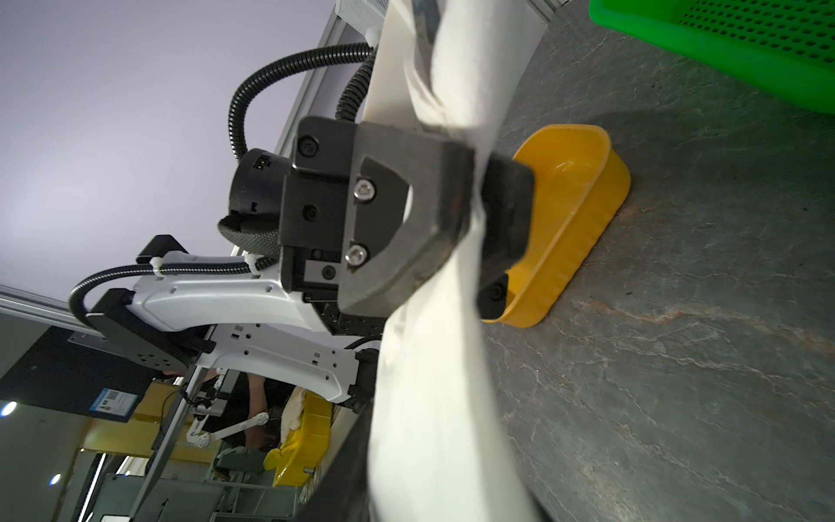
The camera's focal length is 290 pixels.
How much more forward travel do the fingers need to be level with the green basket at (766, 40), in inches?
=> Approximately 10in.
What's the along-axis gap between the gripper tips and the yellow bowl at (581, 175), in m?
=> Close to 0.33m.
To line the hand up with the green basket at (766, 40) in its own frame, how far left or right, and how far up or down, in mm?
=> Shift 314mm right and 127mm up.
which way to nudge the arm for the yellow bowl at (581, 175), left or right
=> Right, no doubt.
